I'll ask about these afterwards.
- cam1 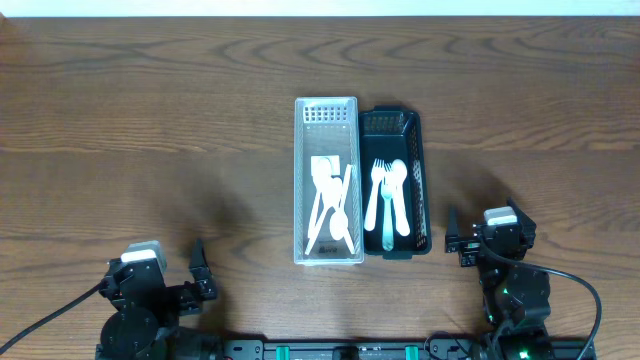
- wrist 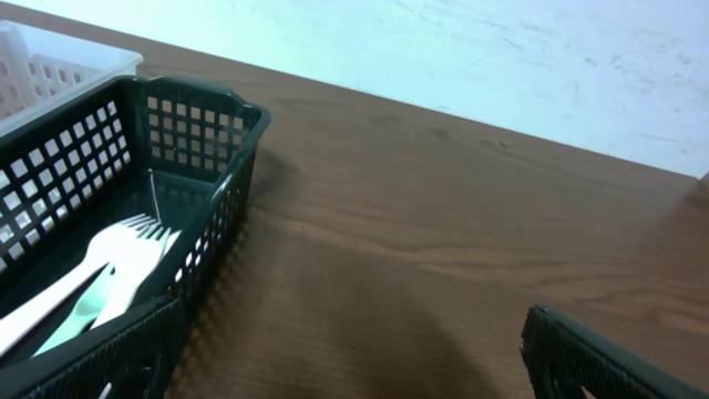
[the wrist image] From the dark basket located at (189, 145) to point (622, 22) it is 22.0 inches.
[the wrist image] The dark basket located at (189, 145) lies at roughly 12.2 inches from the camera.
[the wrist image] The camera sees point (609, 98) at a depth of 21.2 inches.
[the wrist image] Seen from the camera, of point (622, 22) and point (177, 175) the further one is point (622, 22).
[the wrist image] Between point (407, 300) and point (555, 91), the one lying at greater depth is point (555, 91).
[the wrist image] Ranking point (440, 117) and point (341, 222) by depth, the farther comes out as point (440, 117).
